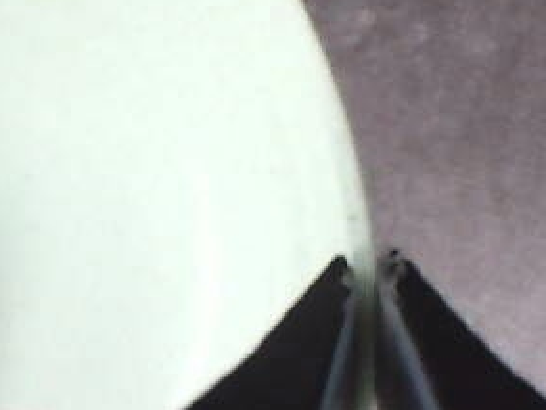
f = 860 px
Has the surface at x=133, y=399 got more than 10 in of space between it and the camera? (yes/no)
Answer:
No
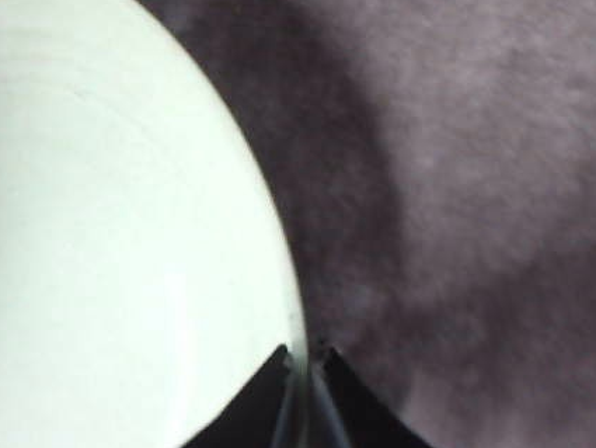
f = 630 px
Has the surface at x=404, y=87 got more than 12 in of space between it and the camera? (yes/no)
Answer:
No
